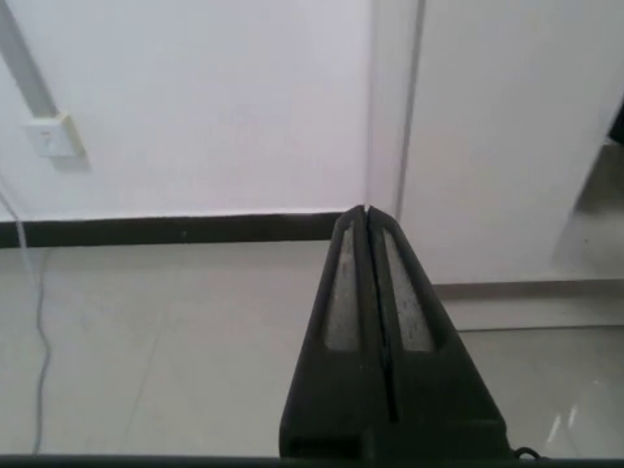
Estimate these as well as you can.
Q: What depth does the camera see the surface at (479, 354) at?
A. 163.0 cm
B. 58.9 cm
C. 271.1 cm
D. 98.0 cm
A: B. 58.9 cm
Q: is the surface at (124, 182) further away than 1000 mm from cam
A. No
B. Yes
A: A. No
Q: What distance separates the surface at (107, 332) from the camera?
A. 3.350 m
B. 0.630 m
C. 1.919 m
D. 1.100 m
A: B. 0.630 m
